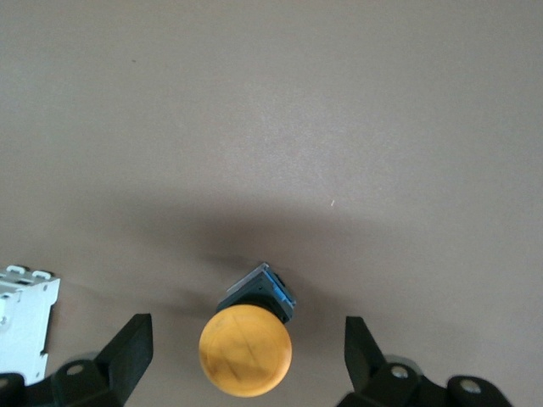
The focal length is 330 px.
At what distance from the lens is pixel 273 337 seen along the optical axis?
5.28 inches

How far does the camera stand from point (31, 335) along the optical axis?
0.653 feet

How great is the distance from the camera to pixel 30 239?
0.212m

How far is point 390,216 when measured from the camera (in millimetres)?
206

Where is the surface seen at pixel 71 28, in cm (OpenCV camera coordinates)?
(-12.7, -11.1, 20.4)

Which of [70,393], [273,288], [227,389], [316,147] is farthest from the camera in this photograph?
[316,147]

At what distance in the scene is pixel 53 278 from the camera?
0.211 m

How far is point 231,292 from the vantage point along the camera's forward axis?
20.6cm

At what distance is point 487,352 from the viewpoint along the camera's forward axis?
0.689ft

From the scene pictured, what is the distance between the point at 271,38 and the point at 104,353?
0.187 m

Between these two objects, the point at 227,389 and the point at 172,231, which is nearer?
the point at 227,389

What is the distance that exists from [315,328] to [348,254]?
0.172ft

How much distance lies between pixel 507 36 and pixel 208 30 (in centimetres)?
18.3

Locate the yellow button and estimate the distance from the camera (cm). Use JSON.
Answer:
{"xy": [244, 353], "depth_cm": 13.4}

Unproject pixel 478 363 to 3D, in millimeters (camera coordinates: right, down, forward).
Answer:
(132, 103, 210)

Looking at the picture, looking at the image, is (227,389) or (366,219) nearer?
(227,389)

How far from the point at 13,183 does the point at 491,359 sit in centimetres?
33.0

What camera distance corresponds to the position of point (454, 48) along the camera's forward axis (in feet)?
0.655
